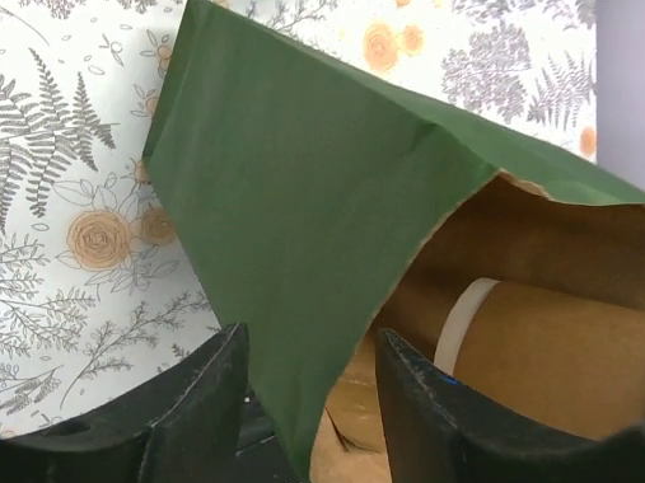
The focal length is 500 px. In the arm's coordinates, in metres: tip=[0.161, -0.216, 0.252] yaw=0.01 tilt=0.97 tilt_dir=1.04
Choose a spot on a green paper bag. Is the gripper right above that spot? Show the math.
Green paper bag: pixel (312, 178)
Going straight down, the gripper lands at: (309, 338)
Offset right in the picture ≈ 0.014 m
Offset up in the picture ≈ 0.050 m
Picture right, in the arm's axes = (cos(yaw), sin(yaw)) = (cos(0.01), sin(0.01)) = (1.000, 0.010)
Picture up, in the arm's axes = (-sin(yaw), cos(yaw)) = (-0.010, 1.000)
Move = offset right × picture right + offset up × picture up = 0.014 × (1.000, 0.010) + 0.050 × (-0.010, 1.000) = (0.013, 0.050) m
Target = tip + move = (0.161, -0.216) + (0.013, 0.050) = (0.174, -0.166) m
Distance to move = √(0.013² + 0.050²) = 0.052 m
Lined up (within 0.02 m)? 0.052 ≥ 0.02, so no
